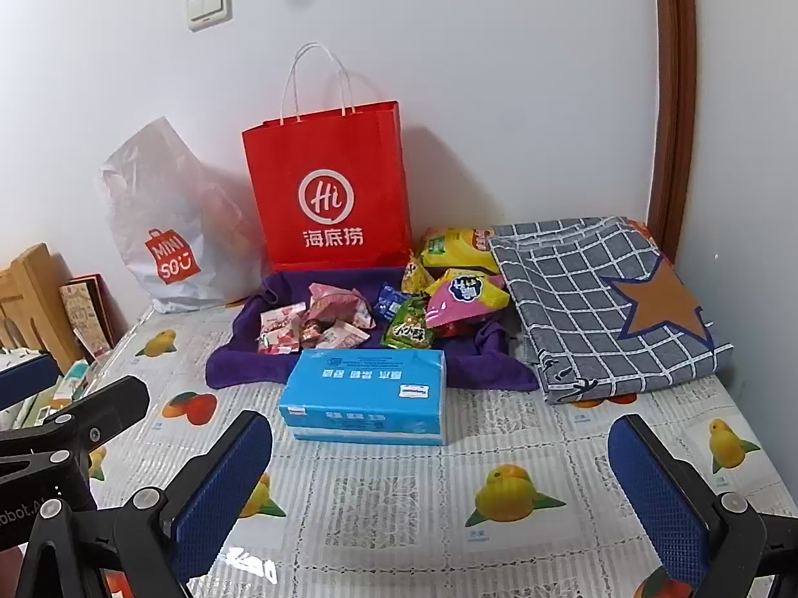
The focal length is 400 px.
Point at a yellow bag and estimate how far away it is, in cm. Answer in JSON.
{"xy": [455, 247], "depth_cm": 62.3}
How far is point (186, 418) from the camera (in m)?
0.389
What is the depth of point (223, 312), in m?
0.576
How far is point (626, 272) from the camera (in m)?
0.546
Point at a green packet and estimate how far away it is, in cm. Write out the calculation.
Location: (410, 330)
Edges: (394, 315), (436, 336)
Size in the image = √((436 - 394)² + (336 - 315)²) = 47 px
True size ≈ 6.0 cm
Distance = focal length · true size / size in the image = 400 · 6.0 / 47 = 51.1 cm
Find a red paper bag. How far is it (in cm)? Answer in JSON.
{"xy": [327, 192], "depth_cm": 53.8}
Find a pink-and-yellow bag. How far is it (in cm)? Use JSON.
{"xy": [465, 295], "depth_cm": 45.1}
